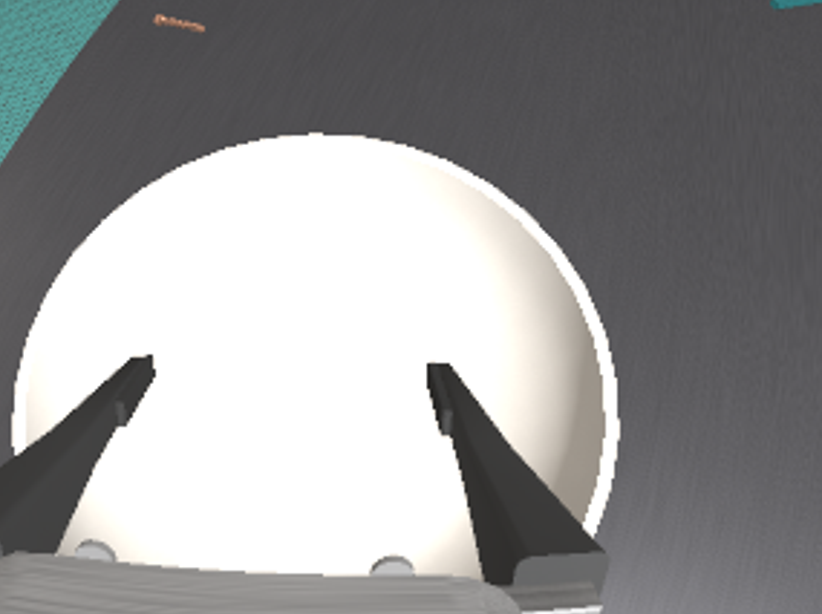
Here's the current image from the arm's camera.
lateral correction for point x=745, y=465	right
wrist-cam gripper alignment to point x=705, y=113 (m; count right and down as positive)	[0.152, -0.059]
distance from fingertips to the bowl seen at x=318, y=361 (m)	0.039
Wrist image vertical direction from the tool axis for point x=745, y=465	down
remaining fingertip advance to point x=705, y=113 (m)	0.102
depth to point x=745, y=465 (m)	0.175
